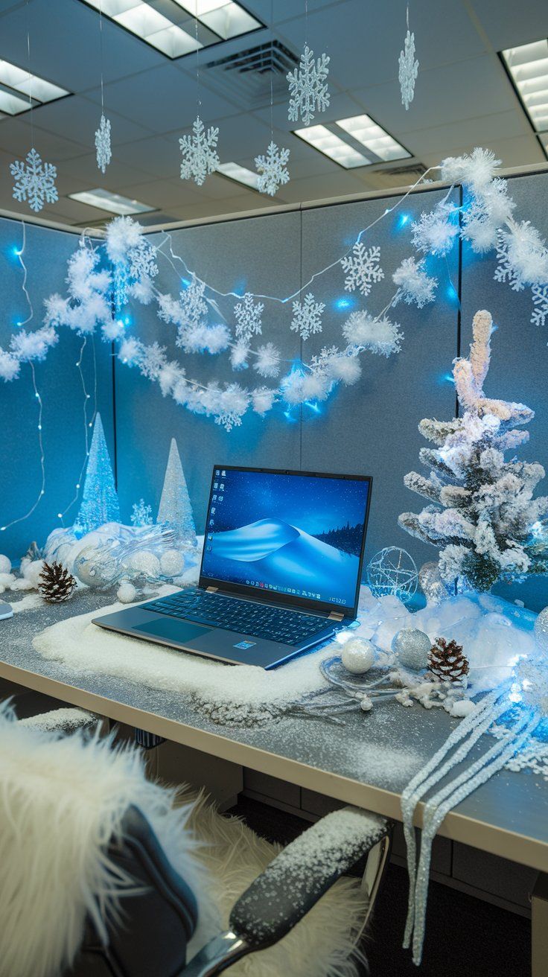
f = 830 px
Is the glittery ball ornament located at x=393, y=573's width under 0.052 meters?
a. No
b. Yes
a.

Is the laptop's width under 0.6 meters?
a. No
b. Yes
b.

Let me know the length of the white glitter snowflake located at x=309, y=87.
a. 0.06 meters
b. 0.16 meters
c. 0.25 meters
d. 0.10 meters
b.

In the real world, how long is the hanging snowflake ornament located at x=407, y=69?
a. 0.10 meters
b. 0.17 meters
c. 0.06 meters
b.

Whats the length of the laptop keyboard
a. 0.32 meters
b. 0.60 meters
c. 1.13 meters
a.

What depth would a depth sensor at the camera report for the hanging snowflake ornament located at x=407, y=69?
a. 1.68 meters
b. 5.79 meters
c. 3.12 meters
a.

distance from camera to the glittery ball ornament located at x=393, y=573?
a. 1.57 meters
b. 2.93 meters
a.

